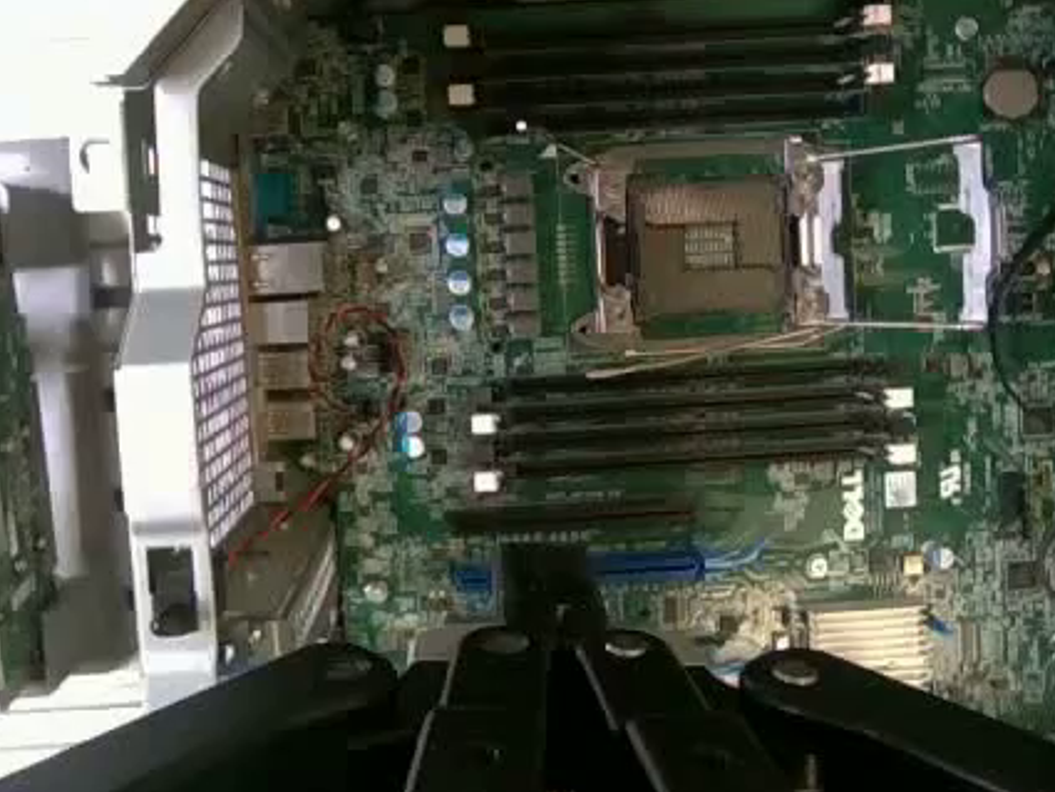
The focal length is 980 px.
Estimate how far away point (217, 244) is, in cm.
25.3
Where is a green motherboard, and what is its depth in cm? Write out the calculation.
Position in the image: (634, 269)
Edges: (659, 0), (677, 630)
Size in the image = sqrt((677 - 659)^2 + (630 - 0)^2) = 630 px
True size: about 23.4 cm
Distance = focal length * true size / size in the image = 980 * 23.4 / 630 = 36.4 cm
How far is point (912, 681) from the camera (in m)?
0.364
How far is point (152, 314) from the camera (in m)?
0.219
